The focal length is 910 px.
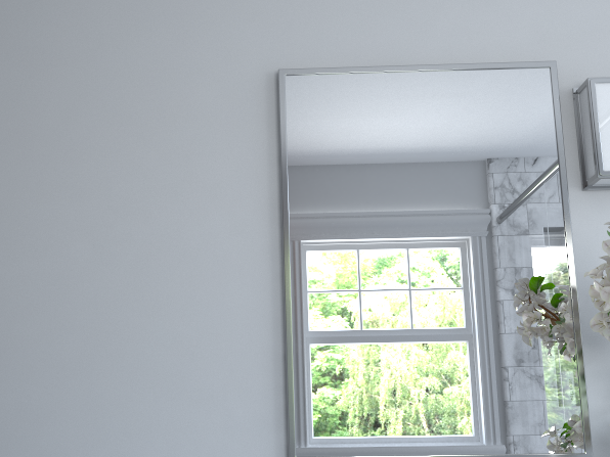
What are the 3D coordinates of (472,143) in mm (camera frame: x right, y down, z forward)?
(409, -208, 2292)

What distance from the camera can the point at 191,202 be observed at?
88.6 inches

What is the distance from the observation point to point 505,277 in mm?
2218

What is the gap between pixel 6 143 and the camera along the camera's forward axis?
227 centimetres

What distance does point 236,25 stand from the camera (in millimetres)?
2369

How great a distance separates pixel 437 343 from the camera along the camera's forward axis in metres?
2.17

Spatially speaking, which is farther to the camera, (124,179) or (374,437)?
(124,179)

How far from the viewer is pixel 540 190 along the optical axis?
2272 millimetres

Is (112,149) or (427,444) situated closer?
(427,444)

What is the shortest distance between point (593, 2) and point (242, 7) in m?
0.90

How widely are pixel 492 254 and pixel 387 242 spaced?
0.25 metres

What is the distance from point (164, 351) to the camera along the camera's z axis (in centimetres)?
216

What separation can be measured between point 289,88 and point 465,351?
30.6 inches

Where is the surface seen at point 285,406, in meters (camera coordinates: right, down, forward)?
(-0.05, 0.42, 2.15)

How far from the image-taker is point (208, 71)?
234cm

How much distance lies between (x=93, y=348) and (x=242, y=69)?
80cm

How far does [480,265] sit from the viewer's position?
222 centimetres

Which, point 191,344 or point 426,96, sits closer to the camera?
point 191,344

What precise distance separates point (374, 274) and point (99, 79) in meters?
0.86

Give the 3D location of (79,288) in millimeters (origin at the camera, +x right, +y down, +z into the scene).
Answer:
(-554, 148, 2188)

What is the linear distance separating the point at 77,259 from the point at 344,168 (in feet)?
2.29
